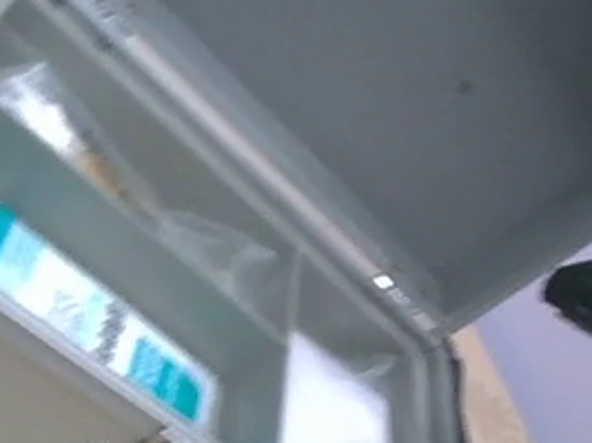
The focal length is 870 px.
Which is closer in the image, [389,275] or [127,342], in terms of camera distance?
[127,342]

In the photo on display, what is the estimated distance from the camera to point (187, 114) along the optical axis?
0.35 m

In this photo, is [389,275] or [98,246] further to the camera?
[389,275]

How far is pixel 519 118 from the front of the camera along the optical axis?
1.288ft

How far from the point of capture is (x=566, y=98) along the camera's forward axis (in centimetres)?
38.3

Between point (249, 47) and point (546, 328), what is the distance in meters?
0.53

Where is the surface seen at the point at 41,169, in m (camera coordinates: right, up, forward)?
(-0.078, 0.015, 0.281)

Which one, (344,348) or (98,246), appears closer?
(98,246)

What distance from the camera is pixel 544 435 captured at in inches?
31.06

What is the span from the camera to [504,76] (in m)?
0.38

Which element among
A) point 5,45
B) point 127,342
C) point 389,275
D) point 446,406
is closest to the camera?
point 127,342

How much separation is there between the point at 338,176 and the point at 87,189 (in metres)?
0.16

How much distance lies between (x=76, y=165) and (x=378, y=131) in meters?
0.16

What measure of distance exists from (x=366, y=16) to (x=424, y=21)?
0.080 ft

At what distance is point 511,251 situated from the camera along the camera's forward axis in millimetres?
420

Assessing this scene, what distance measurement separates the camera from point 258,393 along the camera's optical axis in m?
0.31

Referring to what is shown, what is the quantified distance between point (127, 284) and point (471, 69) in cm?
17.9

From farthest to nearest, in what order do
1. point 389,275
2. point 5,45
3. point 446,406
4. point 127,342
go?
point 389,275, point 446,406, point 5,45, point 127,342

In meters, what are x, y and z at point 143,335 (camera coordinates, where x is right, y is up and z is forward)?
(-0.051, -0.039, 0.300)

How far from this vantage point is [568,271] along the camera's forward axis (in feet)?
0.95

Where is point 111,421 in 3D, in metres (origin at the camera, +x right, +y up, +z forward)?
(-0.049, -0.054, 0.235)

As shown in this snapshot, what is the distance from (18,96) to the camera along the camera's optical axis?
0.31 m

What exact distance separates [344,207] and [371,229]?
19 mm
